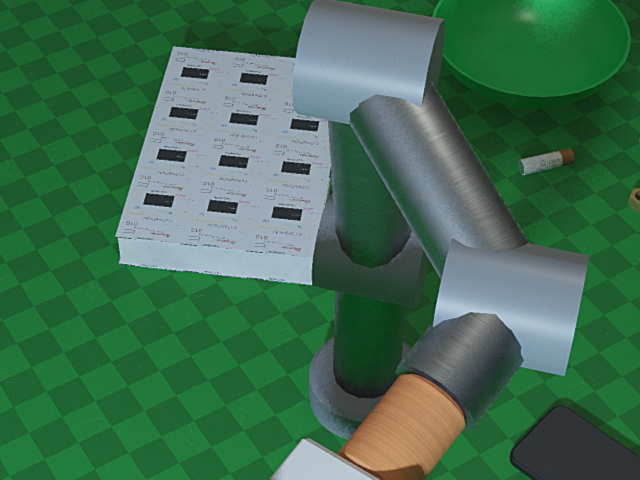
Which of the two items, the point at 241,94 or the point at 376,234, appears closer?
the point at 376,234

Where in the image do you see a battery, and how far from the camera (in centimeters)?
(546, 161), 130.9 centimeters

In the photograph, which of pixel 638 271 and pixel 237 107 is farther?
pixel 237 107

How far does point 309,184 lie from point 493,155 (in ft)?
0.616

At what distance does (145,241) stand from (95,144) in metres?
0.162

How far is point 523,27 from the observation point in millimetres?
1443

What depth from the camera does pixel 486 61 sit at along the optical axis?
1.413 metres

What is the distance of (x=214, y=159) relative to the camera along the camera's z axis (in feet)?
4.176

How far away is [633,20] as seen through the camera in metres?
1.465

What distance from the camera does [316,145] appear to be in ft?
4.221

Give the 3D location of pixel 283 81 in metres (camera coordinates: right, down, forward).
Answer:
(-0.034, -0.147, 1.343)

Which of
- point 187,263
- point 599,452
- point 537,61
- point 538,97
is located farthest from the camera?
point 537,61

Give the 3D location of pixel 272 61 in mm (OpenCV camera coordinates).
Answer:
(-45, -168, 1362)

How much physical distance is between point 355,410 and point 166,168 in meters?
0.303

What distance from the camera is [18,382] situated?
45.27 inches

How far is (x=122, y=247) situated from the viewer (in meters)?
1.222

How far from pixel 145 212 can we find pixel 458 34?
384 millimetres

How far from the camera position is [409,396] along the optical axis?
0.749 metres
